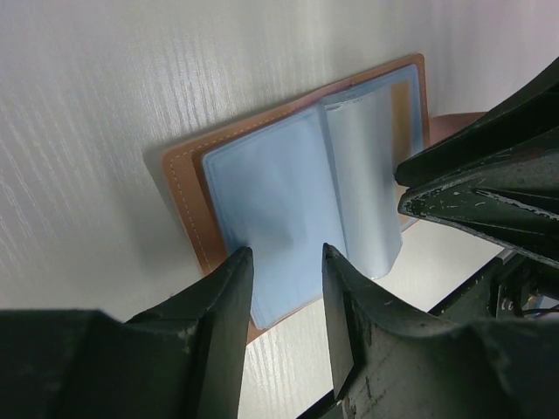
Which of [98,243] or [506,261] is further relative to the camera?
[506,261]

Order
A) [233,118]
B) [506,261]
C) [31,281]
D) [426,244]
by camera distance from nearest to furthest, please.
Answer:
[31,281]
[233,118]
[426,244]
[506,261]

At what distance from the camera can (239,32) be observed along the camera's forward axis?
129 millimetres

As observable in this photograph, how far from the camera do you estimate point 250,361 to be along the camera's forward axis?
17.6cm

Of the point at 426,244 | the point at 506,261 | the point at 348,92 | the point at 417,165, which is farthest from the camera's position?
the point at 506,261

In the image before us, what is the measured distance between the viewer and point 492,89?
0.25m

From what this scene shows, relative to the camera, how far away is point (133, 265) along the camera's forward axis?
128 millimetres

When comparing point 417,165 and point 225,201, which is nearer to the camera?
point 225,201

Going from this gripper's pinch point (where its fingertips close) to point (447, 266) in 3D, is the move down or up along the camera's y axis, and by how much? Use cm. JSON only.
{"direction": "down", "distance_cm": 2.7}

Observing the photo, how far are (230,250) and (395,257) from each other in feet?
0.37

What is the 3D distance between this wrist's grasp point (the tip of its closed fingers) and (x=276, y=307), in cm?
3.6

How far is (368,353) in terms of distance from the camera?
0.06 meters

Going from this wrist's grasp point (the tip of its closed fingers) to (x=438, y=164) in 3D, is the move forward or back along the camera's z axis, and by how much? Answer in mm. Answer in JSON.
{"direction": "forward", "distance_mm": 30}

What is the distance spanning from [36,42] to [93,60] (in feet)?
0.05

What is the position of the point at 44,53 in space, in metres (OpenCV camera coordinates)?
(-0.069, -0.045, 0.098)

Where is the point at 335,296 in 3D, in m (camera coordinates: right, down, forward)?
(0.015, 0.025, 0.099)

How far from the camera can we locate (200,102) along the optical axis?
5.01 inches

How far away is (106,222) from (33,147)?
32 mm

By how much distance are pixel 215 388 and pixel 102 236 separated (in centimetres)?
7.3

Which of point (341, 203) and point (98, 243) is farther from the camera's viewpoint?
point (341, 203)

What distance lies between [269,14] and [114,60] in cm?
6.2

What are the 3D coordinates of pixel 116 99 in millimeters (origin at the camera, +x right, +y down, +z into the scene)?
(-55, -36, 111)

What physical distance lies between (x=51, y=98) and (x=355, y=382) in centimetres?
11.4

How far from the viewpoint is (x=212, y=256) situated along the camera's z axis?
14.4 centimetres

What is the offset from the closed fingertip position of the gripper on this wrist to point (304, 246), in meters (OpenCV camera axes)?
(0.009, -0.001, 0.018)

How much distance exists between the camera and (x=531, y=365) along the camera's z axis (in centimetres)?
3.0

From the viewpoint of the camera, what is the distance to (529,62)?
269mm
